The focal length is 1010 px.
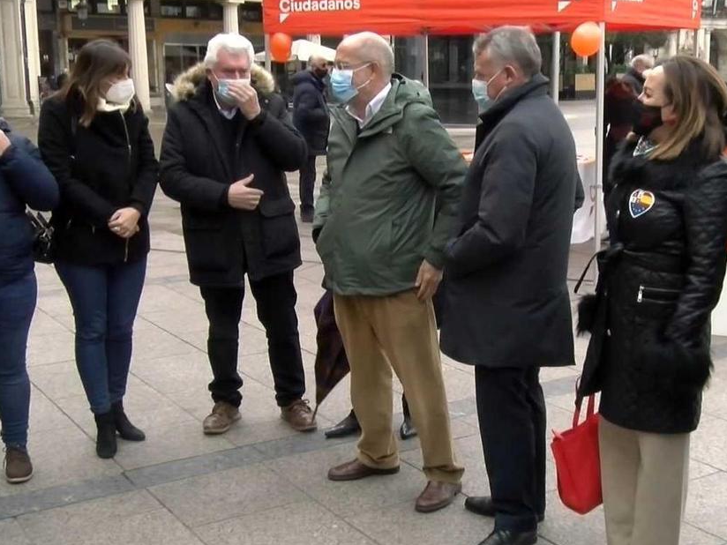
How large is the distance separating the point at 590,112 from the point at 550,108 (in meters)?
30.8

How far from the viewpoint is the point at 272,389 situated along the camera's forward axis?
18.3 ft

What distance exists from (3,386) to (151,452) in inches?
29.6

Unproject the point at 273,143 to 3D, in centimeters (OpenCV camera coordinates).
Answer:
(-41, -59, 459)

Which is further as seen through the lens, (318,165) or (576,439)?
(318,165)

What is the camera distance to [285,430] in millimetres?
4927

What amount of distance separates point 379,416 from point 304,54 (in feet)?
42.1

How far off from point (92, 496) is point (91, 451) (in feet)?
1.78

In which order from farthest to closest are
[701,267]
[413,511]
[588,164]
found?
[588,164]
[413,511]
[701,267]

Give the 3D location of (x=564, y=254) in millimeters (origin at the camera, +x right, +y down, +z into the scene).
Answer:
(691, -62, 3493)

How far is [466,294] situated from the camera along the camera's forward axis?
3.51 meters

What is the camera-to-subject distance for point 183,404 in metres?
5.33

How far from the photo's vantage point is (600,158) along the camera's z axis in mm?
8546

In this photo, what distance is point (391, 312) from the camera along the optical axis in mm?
3970

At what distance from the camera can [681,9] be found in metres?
9.62

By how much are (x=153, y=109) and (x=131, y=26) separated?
11.6ft

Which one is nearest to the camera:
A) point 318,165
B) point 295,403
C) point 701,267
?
point 701,267

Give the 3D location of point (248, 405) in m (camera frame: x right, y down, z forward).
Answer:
(-0.60, 0.70, 5.30)

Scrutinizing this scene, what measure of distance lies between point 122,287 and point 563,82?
33.9 meters

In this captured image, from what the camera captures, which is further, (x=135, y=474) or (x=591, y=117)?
(x=591, y=117)

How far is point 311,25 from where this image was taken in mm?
9396

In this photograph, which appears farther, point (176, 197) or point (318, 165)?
point (318, 165)

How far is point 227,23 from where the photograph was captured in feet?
139
